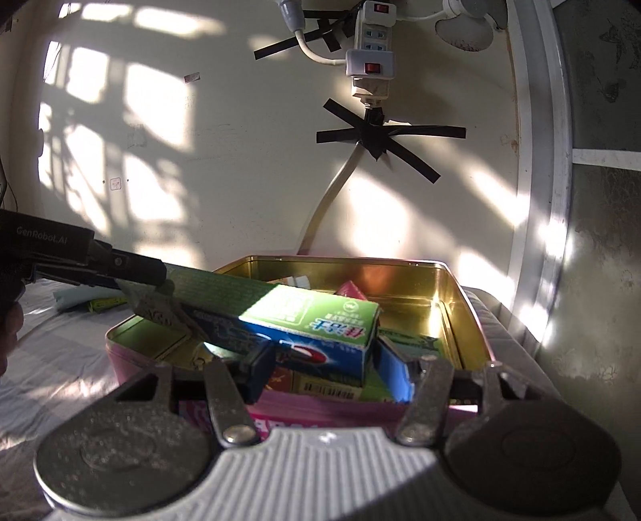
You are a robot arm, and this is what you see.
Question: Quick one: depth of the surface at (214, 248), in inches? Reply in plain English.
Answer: The camera is separated from the surface at (214, 248) by 19.7 in.

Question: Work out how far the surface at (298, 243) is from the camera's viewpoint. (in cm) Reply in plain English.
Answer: Relative to the camera, the surface at (298, 243) sits at a depth of 48.4 cm.

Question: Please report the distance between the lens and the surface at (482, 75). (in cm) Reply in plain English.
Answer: The camera sees the surface at (482, 75) at a depth of 36.0 cm.

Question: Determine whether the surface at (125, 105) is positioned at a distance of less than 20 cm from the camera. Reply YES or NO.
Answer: NO

